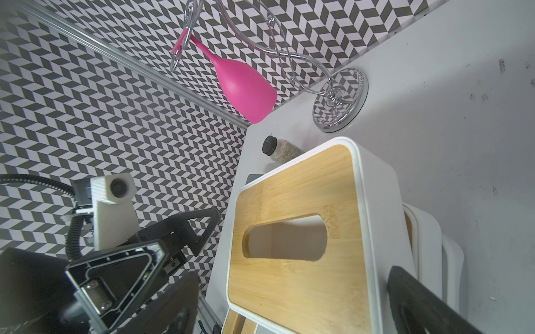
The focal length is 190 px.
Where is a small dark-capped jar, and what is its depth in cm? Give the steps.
Position in the image: (279, 150)
Edges: (274, 161), (287, 141)
Size in the image = √((287 − 274)² + (161 − 141)²) = 24 px
Actual size ≈ 5.4 cm
Distance = focal length × actual size / size in the image = 190 × 5.4 / 24 = 42.8 cm
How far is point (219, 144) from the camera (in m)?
0.864
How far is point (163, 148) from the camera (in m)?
0.718
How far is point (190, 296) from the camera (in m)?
0.088
